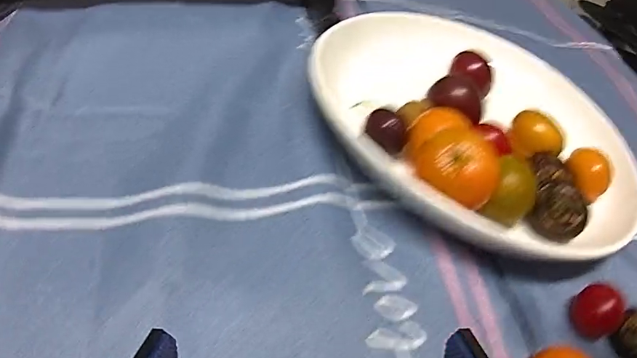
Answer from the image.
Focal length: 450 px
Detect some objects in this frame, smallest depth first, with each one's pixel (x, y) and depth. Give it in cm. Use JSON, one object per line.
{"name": "red cherry tomato", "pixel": [598, 310], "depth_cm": 19.6}
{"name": "orange fruit", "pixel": [464, 166], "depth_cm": 20.0}
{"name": "green fruit", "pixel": [515, 195], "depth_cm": 21.8}
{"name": "orange fruit", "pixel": [434, 121], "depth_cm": 23.4}
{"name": "red cherry tomato", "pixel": [494, 134], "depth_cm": 25.4}
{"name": "orange fruit", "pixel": [590, 169], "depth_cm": 25.7}
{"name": "orange fruit", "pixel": [531, 132], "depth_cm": 26.6}

